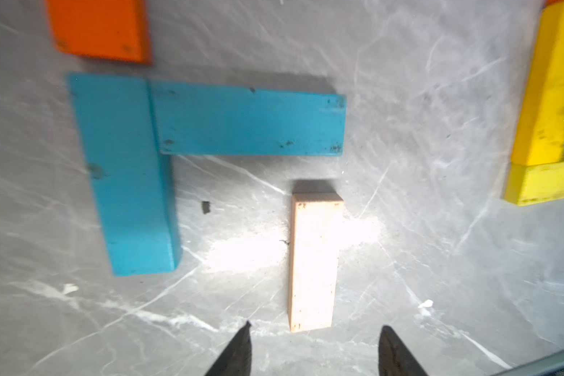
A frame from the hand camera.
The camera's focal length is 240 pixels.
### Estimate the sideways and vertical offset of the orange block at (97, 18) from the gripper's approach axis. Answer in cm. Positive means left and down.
[+8.4, -10.5]

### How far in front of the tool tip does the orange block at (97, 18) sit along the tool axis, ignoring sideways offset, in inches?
2.0

